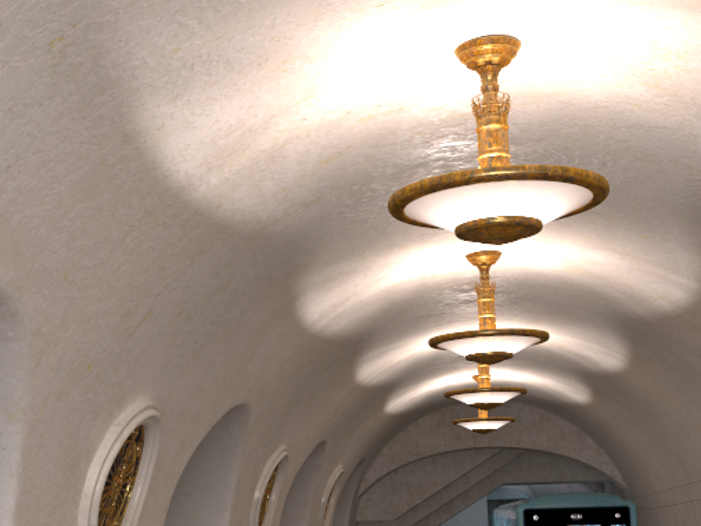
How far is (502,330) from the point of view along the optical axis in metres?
10.1

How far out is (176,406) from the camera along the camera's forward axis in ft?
29.4

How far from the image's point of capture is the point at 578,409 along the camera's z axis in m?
21.7

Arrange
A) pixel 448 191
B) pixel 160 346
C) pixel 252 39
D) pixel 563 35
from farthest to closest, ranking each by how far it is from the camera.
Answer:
pixel 160 346
pixel 563 35
pixel 448 191
pixel 252 39

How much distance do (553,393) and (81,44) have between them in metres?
17.6

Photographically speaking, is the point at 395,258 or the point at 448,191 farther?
the point at 395,258

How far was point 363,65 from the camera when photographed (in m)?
5.94

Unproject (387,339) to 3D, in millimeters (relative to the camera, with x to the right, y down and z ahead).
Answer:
(407, 869, 13912)

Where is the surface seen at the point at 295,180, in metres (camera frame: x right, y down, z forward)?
(-0.32, -0.48, 7.17)

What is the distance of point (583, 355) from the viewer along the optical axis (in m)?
15.9

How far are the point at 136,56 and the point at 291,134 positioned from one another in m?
1.76

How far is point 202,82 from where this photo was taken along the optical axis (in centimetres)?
532

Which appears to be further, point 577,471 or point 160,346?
point 577,471

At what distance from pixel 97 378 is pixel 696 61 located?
3626 mm

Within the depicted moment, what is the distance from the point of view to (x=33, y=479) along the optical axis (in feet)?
21.7

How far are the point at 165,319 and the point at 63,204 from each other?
2341 millimetres

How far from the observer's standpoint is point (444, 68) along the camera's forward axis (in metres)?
6.22

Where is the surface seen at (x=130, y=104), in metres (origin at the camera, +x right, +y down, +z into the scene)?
(-0.91, -0.66, 5.08)

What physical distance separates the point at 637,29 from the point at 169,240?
103 inches

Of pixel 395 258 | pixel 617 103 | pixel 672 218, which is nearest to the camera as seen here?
pixel 617 103

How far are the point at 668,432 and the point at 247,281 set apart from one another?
32.5 ft

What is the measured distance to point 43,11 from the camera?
4.10 meters

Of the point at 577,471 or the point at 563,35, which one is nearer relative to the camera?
the point at 563,35
